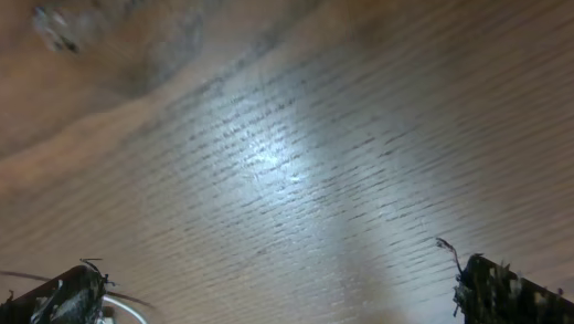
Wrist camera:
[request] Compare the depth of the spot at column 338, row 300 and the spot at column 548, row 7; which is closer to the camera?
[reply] The spot at column 548, row 7
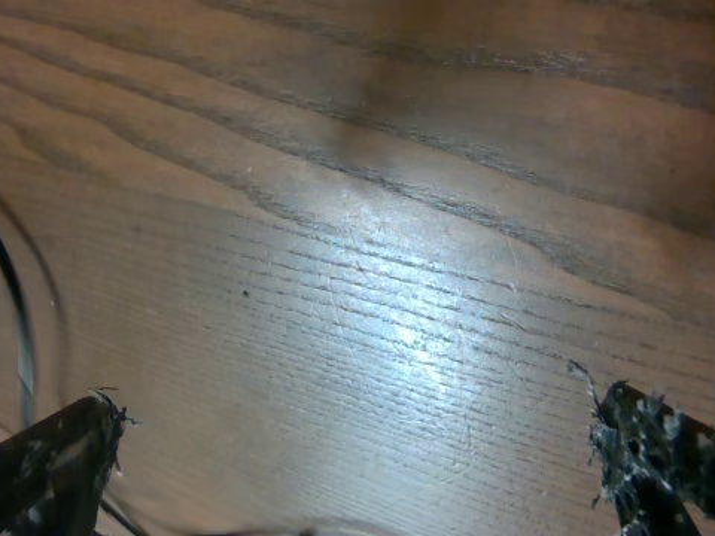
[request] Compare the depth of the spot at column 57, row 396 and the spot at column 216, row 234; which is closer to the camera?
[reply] The spot at column 216, row 234
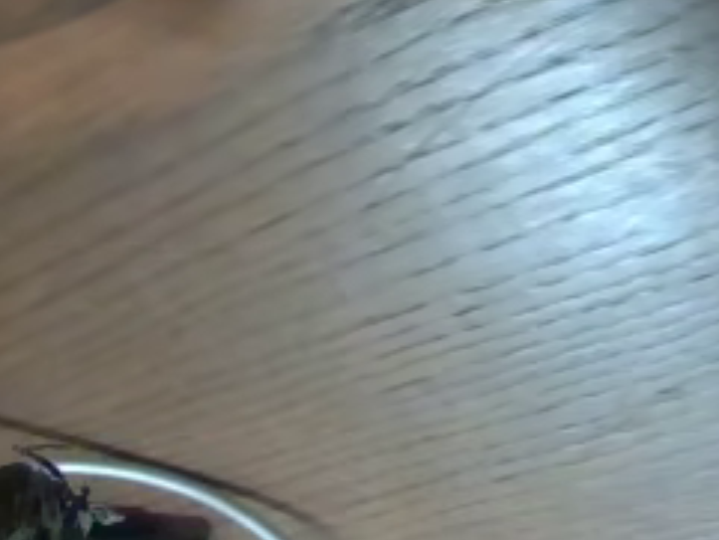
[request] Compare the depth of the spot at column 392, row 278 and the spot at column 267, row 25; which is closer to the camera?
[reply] The spot at column 267, row 25
